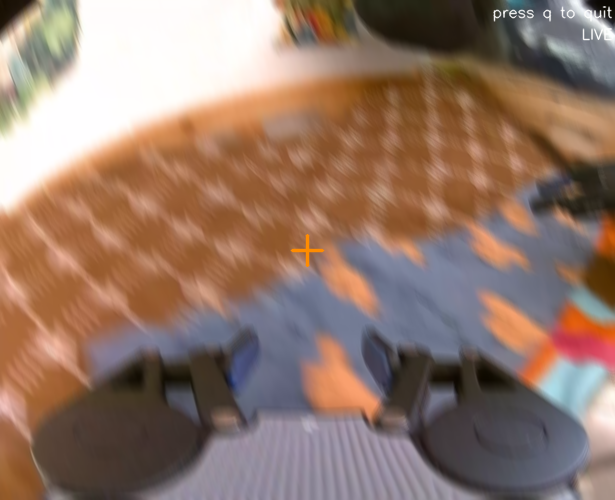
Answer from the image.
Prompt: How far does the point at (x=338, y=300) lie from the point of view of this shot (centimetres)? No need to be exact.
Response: Approx. 26 cm

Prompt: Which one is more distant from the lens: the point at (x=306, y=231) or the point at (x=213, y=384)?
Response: The point at (x=306, y=231)

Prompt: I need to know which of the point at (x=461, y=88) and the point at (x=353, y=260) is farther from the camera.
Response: The point at (x=461, y=88)

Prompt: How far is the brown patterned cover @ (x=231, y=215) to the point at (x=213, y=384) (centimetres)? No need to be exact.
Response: Approx. 33 cm

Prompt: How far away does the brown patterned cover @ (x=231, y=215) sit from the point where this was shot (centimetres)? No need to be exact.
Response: Approx. 38 cm

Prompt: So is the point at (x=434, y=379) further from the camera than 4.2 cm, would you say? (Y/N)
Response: Y

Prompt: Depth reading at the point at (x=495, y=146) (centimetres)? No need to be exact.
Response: Approx. 38 cm

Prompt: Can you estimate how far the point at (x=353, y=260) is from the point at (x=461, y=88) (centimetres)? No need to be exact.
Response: Approx. 46 cm

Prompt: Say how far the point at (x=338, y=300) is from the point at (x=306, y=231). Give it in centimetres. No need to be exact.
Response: Approx. 12 cm

